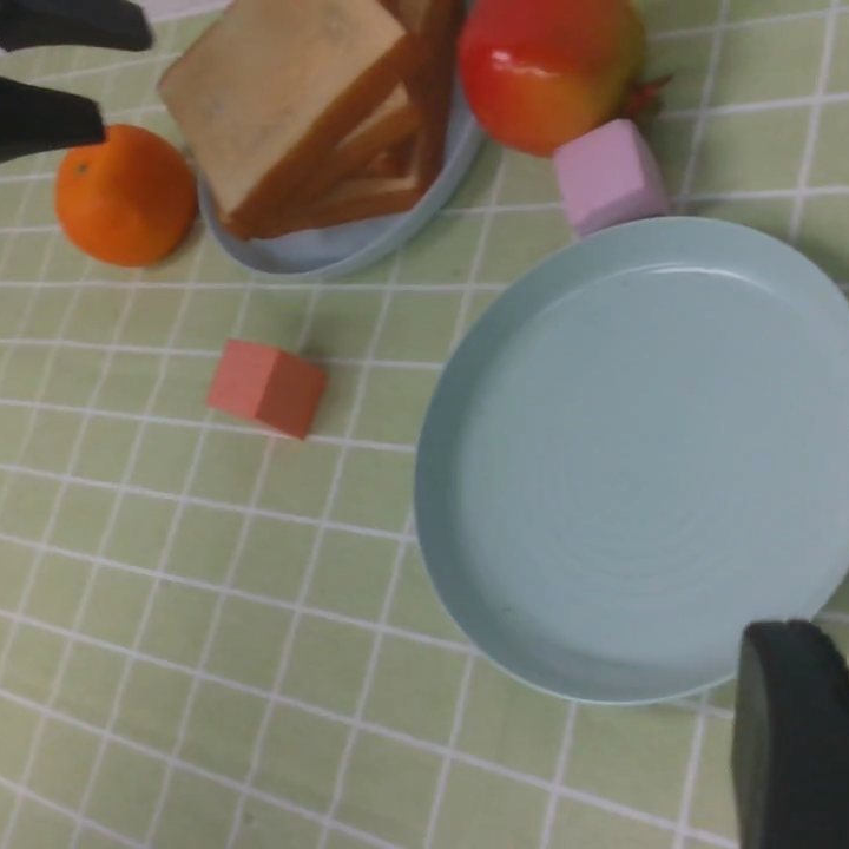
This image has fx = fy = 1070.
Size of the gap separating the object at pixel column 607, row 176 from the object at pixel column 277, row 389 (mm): 148 millimetres
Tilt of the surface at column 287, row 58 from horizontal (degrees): 2 degrees
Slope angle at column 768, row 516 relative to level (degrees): 1 degree
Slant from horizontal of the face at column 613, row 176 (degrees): 4 degrees
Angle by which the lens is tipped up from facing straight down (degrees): 41 degrees
